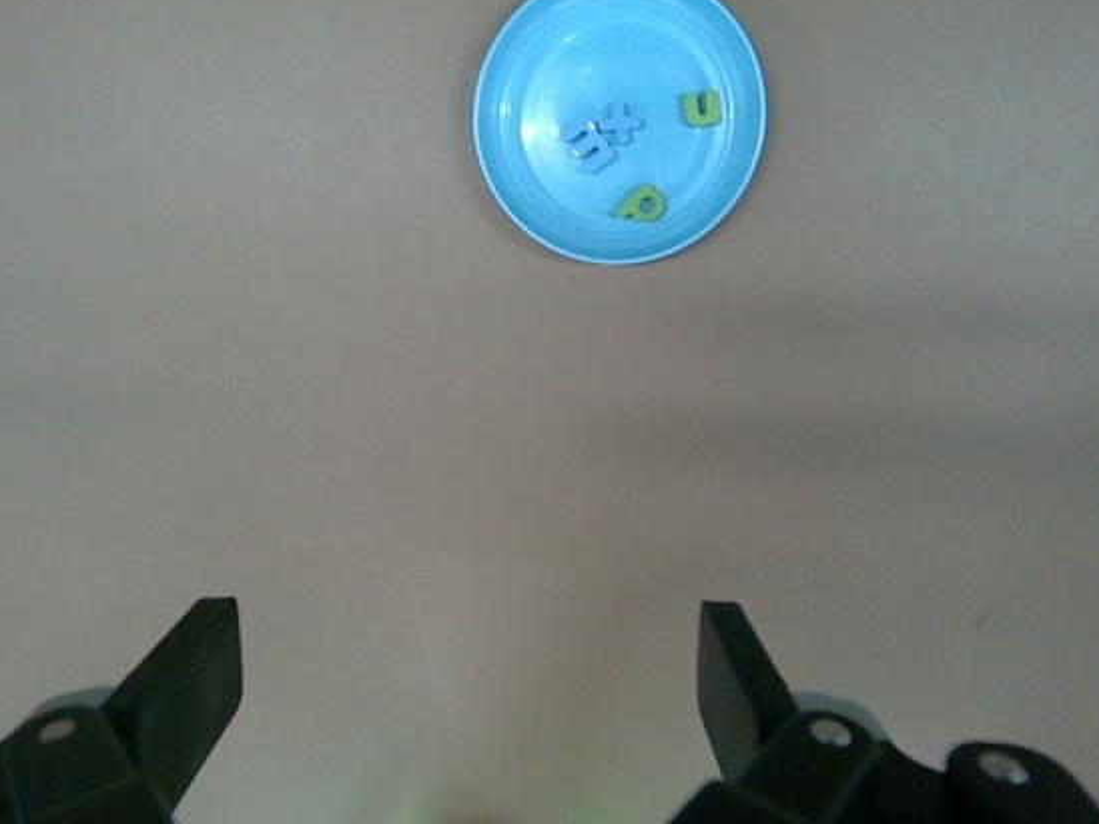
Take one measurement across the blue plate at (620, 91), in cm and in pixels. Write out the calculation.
True size ~ 19.9 cm
Edge pixels: (474, 115), (765, 115)
Size in the image = 765 - 474 = 291 px
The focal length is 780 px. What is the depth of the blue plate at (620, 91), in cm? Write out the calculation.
Distance from the camera = focal length * true size / size in the image = 780 * 19.9 / 291 = 53.3 cm
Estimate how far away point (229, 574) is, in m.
0.639
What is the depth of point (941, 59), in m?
0.536
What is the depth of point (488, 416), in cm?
60.1
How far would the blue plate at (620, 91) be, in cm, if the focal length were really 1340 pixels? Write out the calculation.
Distance from the camera = focal length * true size / size in the image = 1340 * 19.9 / 291 = 91.6 cm
